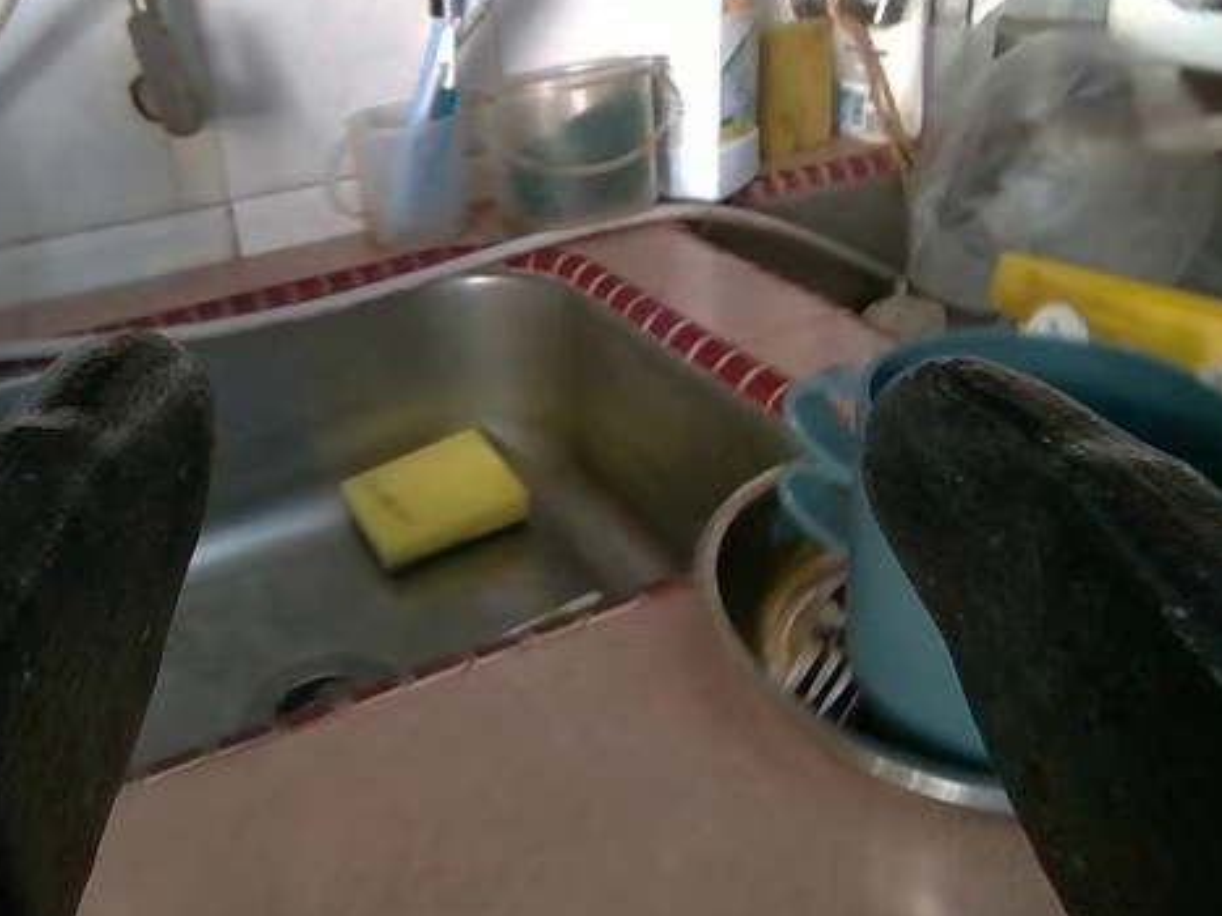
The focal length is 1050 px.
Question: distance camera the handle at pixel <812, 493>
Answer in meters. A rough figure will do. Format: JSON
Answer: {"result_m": 0.29}

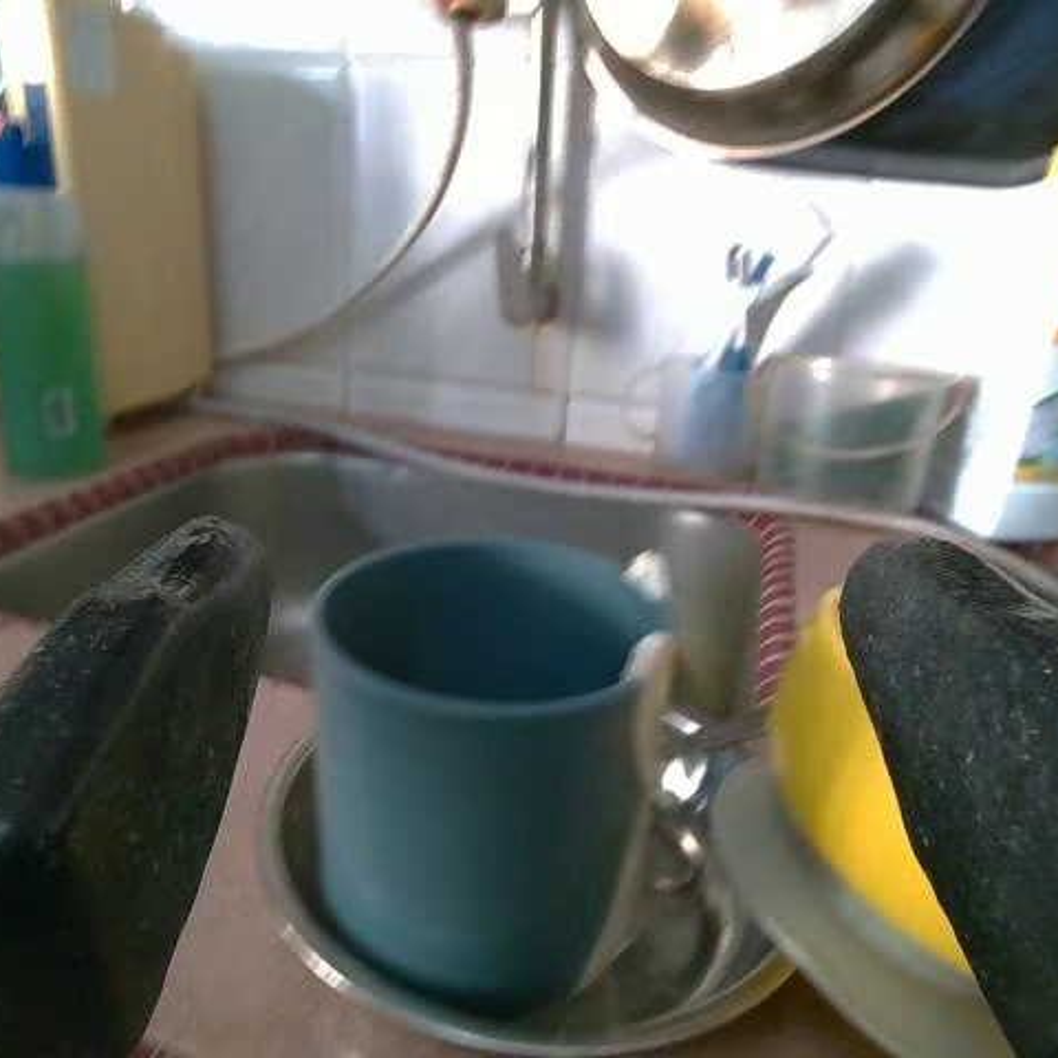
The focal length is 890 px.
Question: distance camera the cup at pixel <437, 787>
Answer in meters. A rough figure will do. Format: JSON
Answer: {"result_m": 0.17}

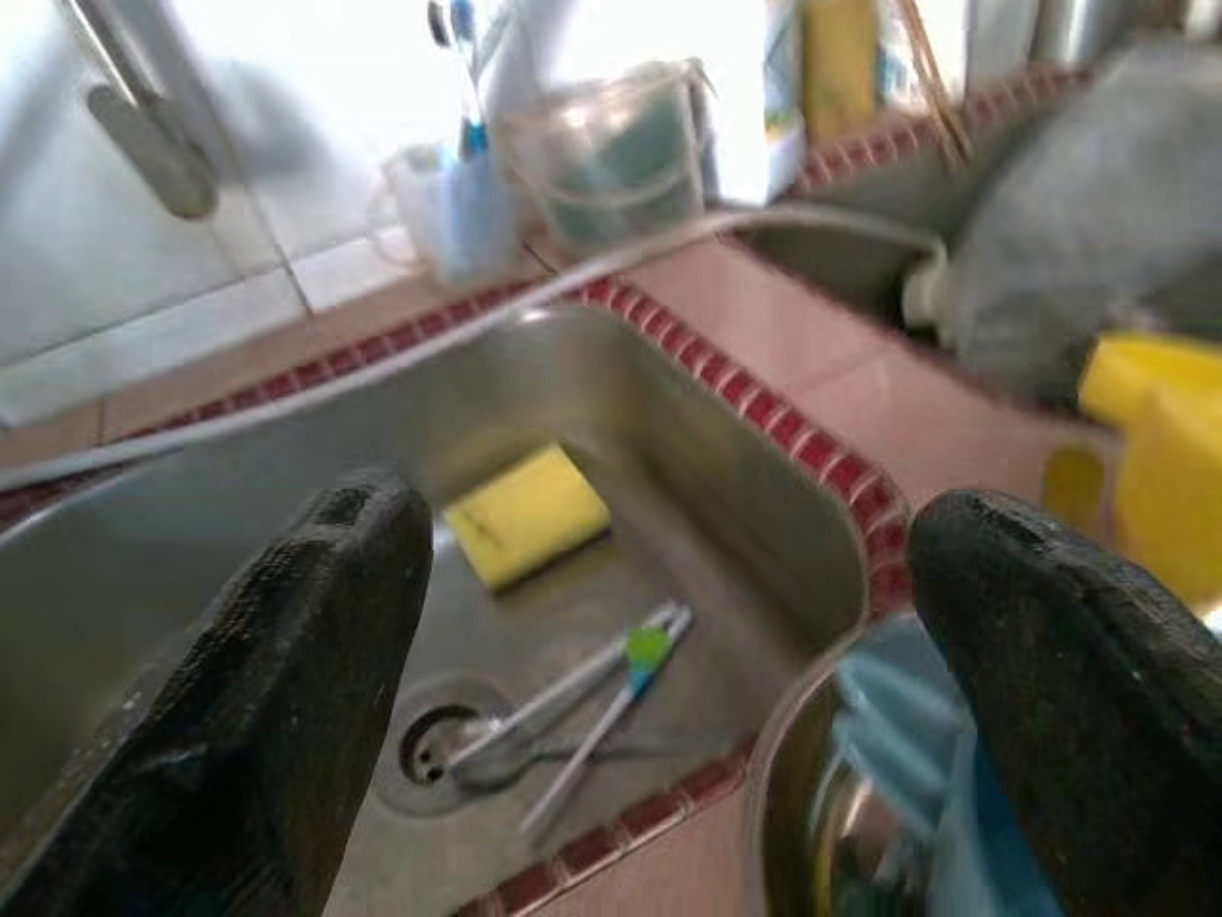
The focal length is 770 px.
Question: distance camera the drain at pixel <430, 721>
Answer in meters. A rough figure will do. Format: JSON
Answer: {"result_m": 0.43}

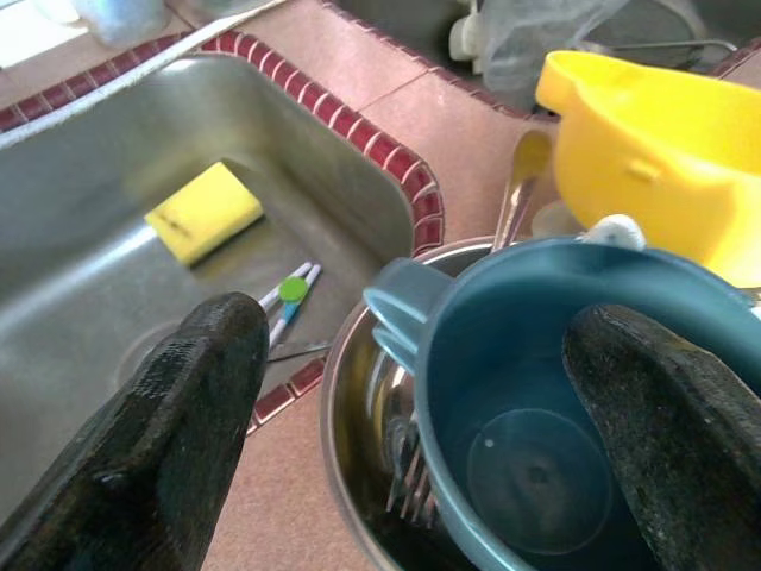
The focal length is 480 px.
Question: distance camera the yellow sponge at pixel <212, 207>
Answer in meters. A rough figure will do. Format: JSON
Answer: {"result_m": 0.45}

